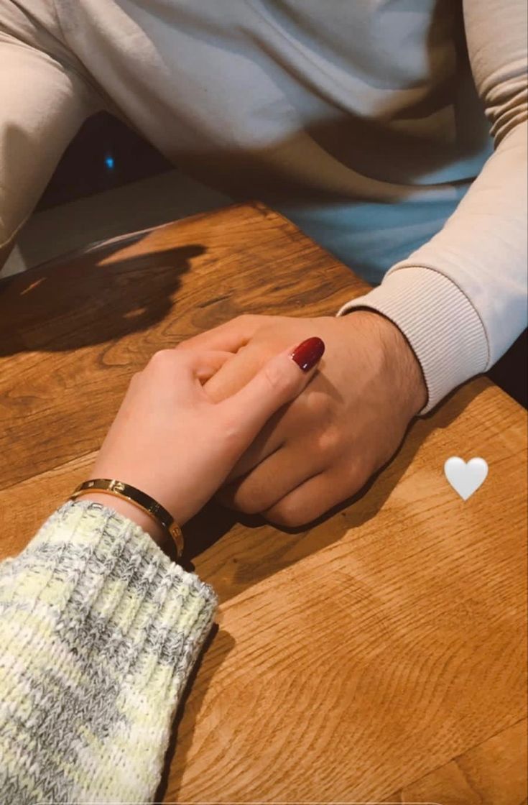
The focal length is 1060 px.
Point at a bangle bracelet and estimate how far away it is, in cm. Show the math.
Position in the image: (136, 502)
Edge pixels: (85, 481), (182, 535)
Apparent span = sqrt((182 - 85)**2 + (535 - 481)**2) = 111 px
Physical span ~ 5.8 cm
Depth = focal length * physical span / apparent span = 1060 * 5.8 / 111 = 55.4 cm
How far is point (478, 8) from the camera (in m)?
0.686
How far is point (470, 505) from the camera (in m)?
0.595
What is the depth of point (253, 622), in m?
0.554
